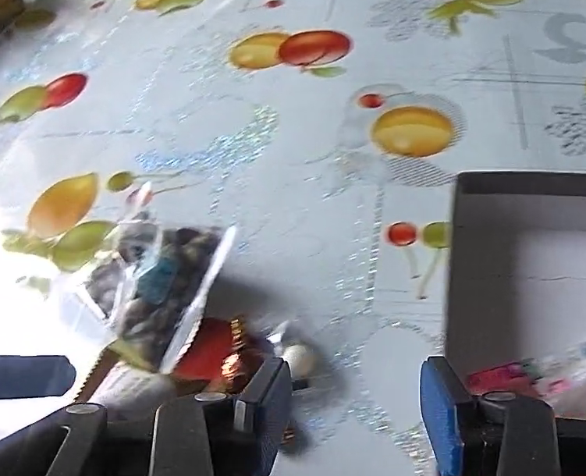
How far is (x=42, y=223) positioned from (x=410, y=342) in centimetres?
26.0

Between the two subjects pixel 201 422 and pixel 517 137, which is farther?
pixel 517 137

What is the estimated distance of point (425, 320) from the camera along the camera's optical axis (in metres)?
0.281

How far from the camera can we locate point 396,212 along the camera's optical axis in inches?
13.03

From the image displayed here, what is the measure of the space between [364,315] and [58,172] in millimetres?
262

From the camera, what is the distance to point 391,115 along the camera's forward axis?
389 mm

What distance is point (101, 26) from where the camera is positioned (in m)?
0.565

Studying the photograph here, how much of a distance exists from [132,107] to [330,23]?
0.186m

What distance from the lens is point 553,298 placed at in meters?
0.269

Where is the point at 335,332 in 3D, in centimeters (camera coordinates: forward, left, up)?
(28.6, -2.1, -4.7)

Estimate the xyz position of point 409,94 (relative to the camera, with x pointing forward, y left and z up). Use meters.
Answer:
(0.403, -0.083, 0.104)

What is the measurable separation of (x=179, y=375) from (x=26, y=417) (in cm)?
9.3

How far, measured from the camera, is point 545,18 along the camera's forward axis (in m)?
0.451

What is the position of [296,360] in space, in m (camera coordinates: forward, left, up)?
(0.266, -0.001, -0.057)

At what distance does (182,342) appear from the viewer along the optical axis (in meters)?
0.285

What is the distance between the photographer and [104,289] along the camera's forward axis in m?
0.319

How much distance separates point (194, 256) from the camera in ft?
0.968

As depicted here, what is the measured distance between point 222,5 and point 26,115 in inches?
8.63

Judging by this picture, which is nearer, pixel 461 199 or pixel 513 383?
pixel 513 383

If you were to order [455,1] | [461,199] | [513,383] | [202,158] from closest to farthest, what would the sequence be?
[513,383]
[461,199]
[202,158]
[455,1]

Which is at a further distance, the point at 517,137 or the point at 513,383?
the point at 517,137

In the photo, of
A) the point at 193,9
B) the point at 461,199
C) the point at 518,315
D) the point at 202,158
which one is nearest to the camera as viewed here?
the point at 518,315

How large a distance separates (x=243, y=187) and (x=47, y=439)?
292mm
